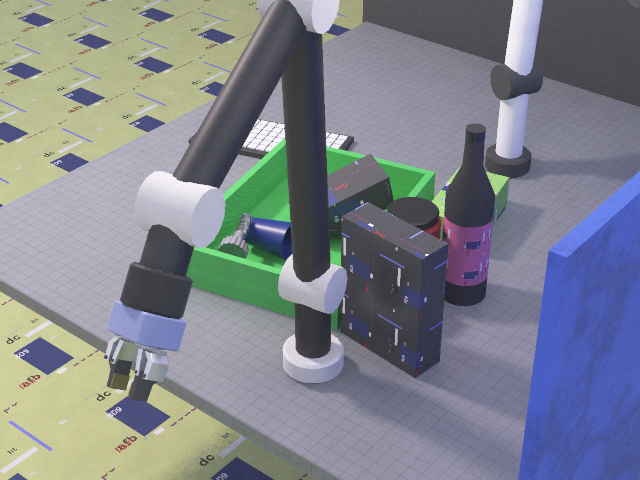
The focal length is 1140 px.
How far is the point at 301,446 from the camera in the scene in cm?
156.4

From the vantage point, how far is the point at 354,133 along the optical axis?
231.1 cm

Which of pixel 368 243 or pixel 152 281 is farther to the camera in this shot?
pixel 368 243

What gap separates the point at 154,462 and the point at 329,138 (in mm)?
867

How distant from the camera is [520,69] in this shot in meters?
2.051

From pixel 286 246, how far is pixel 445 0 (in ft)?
3.048

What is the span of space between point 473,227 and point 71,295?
0.656 meters

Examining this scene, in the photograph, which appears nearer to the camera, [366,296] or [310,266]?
[310,266]

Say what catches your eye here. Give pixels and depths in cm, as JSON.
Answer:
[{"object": "box", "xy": [357, 189], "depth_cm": 191.8}, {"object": "bolt", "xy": [236, 241], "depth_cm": 183.8}]

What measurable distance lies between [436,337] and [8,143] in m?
2.507

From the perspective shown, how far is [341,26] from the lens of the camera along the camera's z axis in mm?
4634

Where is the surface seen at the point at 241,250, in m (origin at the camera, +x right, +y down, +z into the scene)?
(-0.126, 0.017, 1.836)

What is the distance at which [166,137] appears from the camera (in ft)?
7.540

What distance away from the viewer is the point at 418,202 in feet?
5.941

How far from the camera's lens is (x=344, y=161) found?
2.096 meters

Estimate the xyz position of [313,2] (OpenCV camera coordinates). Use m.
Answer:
(-0.007, -0.273, 1.316)

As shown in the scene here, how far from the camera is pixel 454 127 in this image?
2332 mm

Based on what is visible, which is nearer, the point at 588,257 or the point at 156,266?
the point at 588,257
